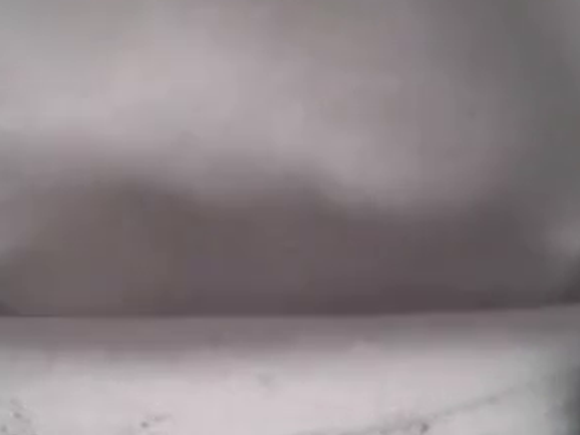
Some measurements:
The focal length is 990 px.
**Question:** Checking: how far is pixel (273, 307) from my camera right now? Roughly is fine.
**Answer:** 0.12 m from the camera.

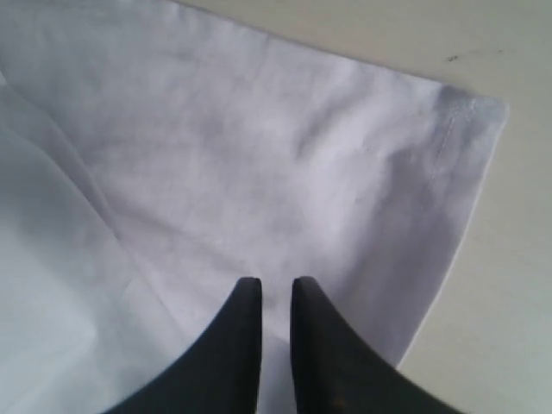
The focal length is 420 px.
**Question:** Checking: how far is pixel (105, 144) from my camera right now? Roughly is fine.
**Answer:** 0.19 m from the camera.

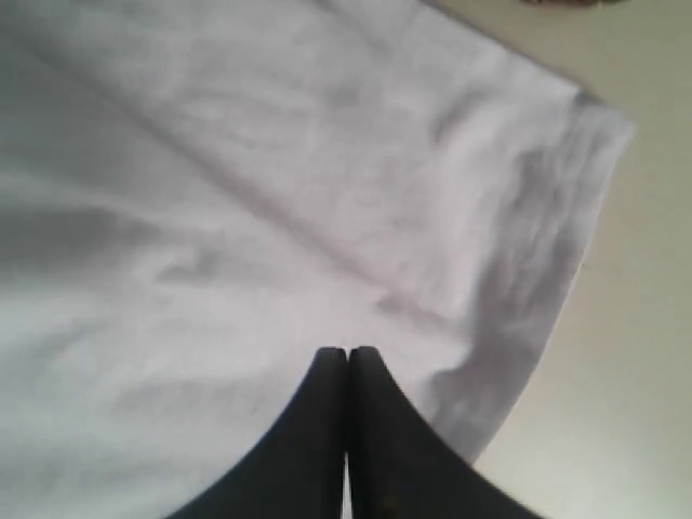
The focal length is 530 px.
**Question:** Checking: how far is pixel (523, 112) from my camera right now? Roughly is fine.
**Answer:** 0.21 m from the camera.

